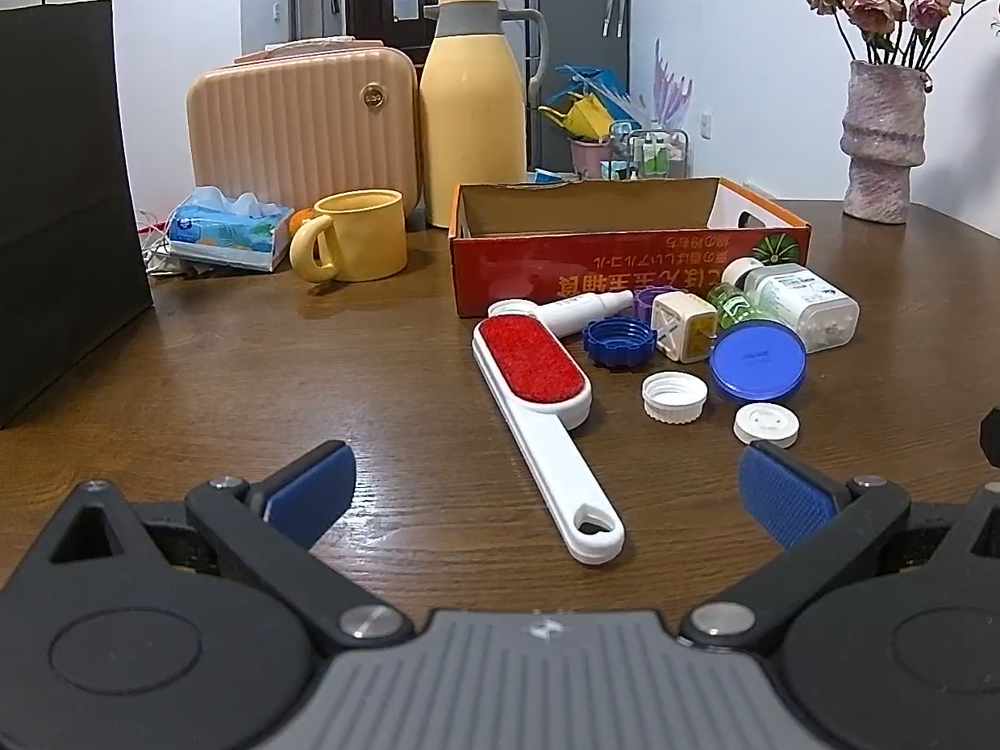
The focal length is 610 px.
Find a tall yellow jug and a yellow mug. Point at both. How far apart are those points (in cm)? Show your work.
Tall yellow jug: at (472, 89), depth ~ 70.2 cm
Yellow mug: at (356, 227), depth ~ 57.2 cm
Offset across the image ~ 20.9 cm
Depth offset = 70.2 - 57.2 = 13.0 cm
Straight-line distance = sqrt(offset across the image**2 + depth offset**2) = sqrt(20.9**2 + 13.0**2) = 24.6 cm
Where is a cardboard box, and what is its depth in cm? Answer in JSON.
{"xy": [518, 242], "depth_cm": 48.5}
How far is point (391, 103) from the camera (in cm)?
68.7
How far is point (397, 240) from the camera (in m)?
0.610
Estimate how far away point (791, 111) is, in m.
1.476
